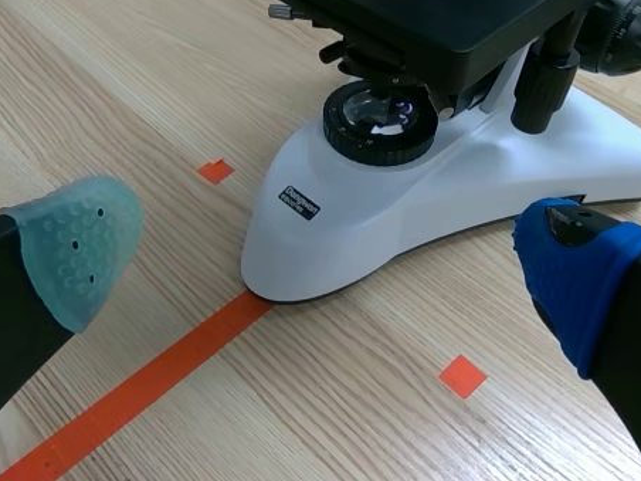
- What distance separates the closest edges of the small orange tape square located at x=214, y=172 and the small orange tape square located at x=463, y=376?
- 20 cm.
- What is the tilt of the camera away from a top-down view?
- 38°.
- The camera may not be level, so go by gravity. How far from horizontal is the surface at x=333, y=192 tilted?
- 25°.
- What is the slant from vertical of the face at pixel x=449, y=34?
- 88°.
